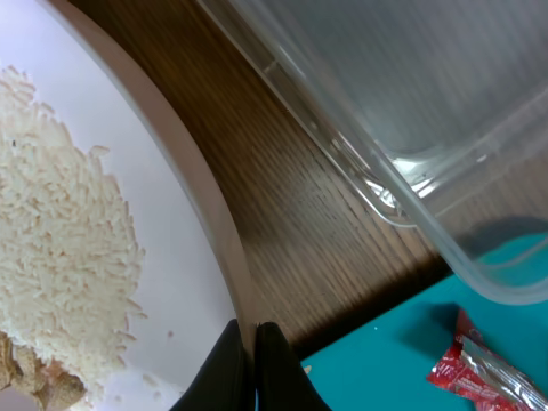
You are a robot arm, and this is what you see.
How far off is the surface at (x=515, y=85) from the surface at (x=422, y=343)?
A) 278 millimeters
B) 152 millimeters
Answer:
B) 152 millimeters
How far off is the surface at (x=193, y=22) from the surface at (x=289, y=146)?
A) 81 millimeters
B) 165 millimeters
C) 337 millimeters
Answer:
A) 81 millimeters
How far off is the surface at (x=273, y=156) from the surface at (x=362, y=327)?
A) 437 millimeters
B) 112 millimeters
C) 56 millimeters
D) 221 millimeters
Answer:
B) 112 millimeters
